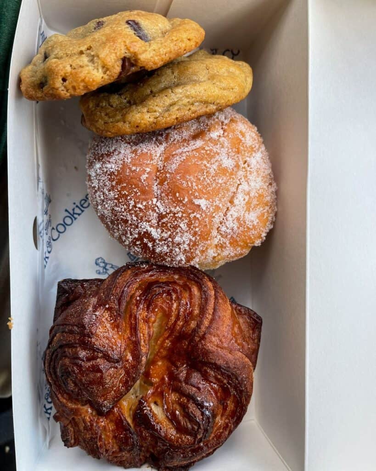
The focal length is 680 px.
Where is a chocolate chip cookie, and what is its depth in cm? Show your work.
Position in the image: (106, 53)
Endpoints: (21, 79), (198, 24)
Span in pixels = sqrt((198 - 21)^2 + (79 - 24)^2) = 185 px
Real span: about 8.3 cm
Depth = focal length * real span / span in pixels = 680 * 8.3 / 185 = 30.5 cm
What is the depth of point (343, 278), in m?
0.334
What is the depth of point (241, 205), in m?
0.345
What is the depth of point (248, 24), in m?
0.378
